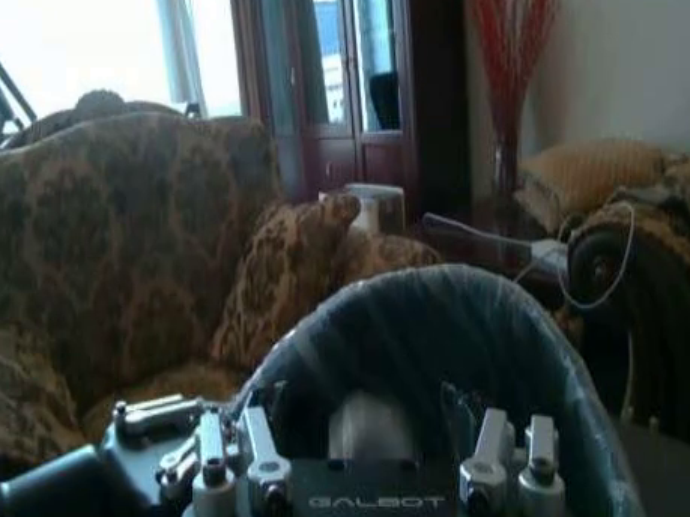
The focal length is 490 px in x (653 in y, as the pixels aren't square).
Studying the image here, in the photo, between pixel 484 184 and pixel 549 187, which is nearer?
pixel 549 187

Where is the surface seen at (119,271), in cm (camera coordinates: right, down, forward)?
(-62.8, 2.6, 134.5)

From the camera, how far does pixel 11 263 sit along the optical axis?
119.9 centimetres

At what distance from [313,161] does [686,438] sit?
237.7 centimetres

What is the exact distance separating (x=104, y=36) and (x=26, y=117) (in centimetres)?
131.6

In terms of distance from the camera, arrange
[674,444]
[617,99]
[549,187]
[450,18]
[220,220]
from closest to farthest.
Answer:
1. [674,444]
2. [220,220]
3. [549,187]
4. [617,99]
5. [450,18]

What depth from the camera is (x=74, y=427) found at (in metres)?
0.97

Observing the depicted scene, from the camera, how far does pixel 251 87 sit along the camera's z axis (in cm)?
360.3

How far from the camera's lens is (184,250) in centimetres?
145.1

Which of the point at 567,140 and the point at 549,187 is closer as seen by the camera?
the point at 549,187

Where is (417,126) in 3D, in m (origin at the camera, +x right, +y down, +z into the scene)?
(0.356, -0.491, 2.420)

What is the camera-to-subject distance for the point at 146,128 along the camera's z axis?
1.44 m

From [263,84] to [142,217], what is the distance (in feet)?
7.69

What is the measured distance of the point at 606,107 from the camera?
2082 mm

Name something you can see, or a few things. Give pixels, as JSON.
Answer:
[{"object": "crumpled white paper wad", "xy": [372, 426]}]

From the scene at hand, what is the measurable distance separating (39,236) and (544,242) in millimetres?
1507

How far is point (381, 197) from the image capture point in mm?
2283

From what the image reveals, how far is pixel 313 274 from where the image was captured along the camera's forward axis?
1.26 m
